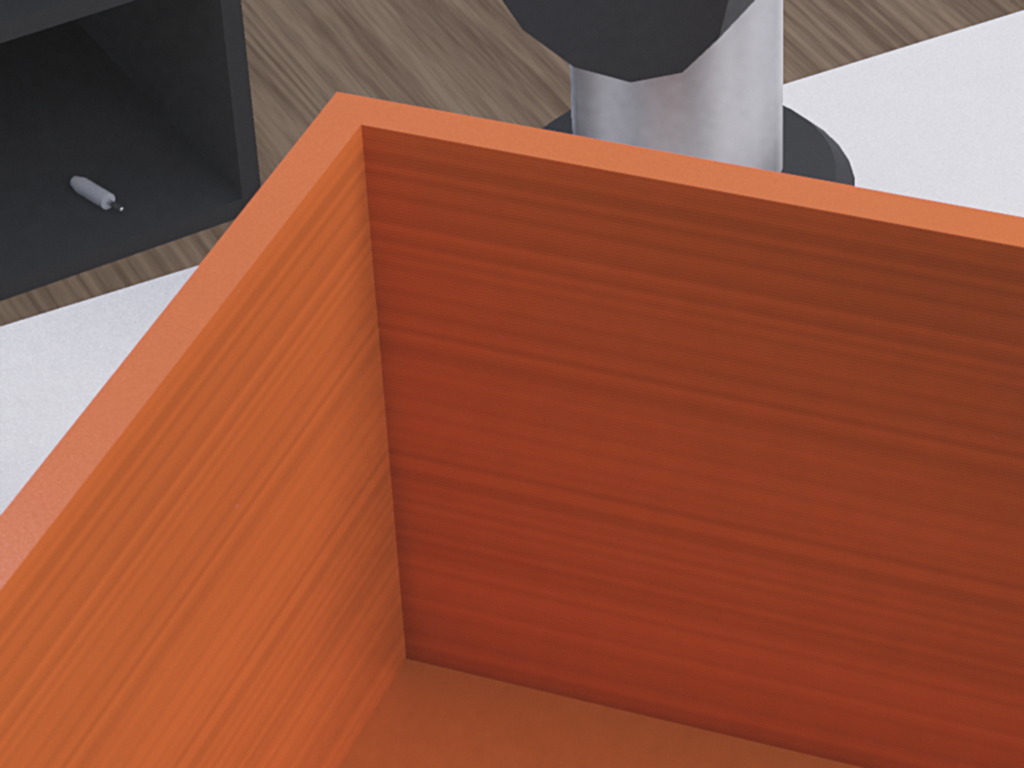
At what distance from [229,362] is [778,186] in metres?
0.091

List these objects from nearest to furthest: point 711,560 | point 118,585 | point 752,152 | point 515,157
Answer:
point 118,585
point 515,157
point 711,560
point 752,152

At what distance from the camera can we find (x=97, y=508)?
49.9 cm

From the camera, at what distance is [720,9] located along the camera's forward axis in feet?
2.083

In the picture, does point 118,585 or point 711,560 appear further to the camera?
point 711,560

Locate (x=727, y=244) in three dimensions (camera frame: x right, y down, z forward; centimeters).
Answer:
(3.4, -2.2, 55.0)

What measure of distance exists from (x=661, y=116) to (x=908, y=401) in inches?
5.20

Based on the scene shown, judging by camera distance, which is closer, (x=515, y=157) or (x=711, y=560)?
(x=515, y=157)

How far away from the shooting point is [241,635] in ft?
1.835

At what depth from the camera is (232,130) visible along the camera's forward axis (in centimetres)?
204.1

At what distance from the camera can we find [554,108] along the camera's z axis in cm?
215.5

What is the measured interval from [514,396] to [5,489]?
14.2 cm

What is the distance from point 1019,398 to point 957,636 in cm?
5.3

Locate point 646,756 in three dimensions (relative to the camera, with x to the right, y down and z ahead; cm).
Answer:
(2.4, 6.6, 61.2)

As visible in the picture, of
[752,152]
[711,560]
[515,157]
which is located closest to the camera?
[515,157]

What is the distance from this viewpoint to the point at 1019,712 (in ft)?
1.921

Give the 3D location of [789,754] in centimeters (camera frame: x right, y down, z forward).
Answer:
(4.9, 6.5, 61.1)

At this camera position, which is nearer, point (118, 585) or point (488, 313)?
point (118, 585)

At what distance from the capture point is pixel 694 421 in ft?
1.886

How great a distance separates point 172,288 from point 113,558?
23.5 cm

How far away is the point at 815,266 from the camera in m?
0.546

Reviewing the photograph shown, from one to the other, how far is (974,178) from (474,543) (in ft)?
0.641

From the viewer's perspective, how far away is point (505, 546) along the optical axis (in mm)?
609
